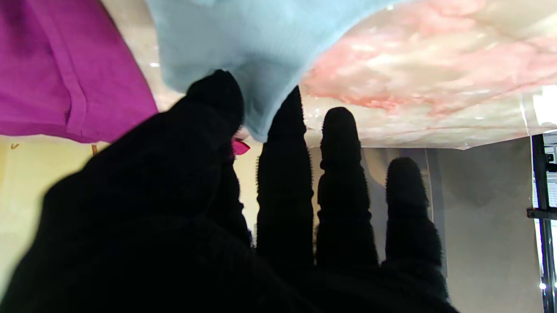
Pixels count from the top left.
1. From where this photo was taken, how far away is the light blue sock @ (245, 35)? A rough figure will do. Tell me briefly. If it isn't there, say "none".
The light blue sock @ (245, 35) lies at roughly 10 centimetres from the camera.
